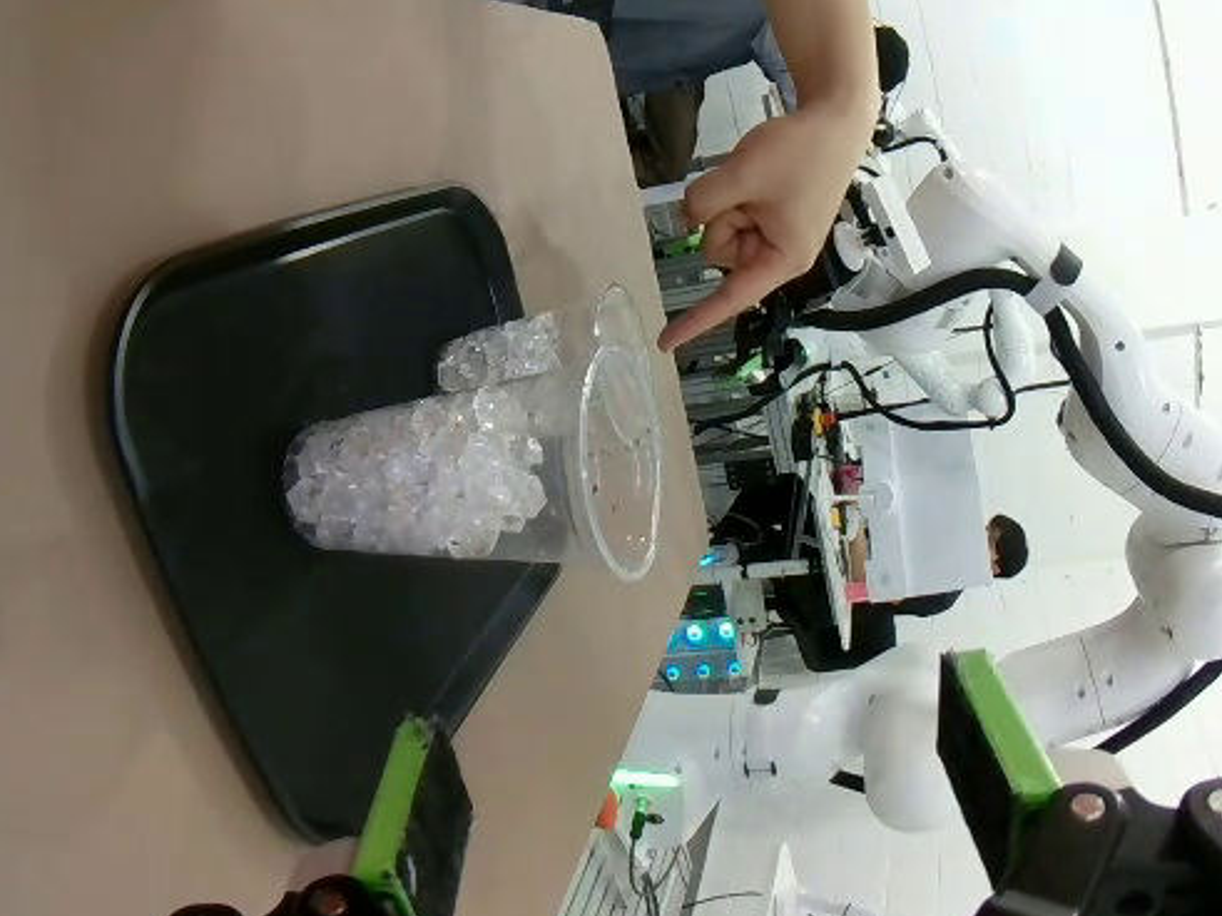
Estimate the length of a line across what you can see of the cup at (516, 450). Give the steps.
Real size: about 15.6 cm
Edges: (306, 429), (657, 465)
Size in pixels = sqrt((657 - 306)^2 + (465 - 429)^2) = 353 px
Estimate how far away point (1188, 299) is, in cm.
367.8
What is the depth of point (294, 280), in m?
0.381
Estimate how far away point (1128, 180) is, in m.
3.554
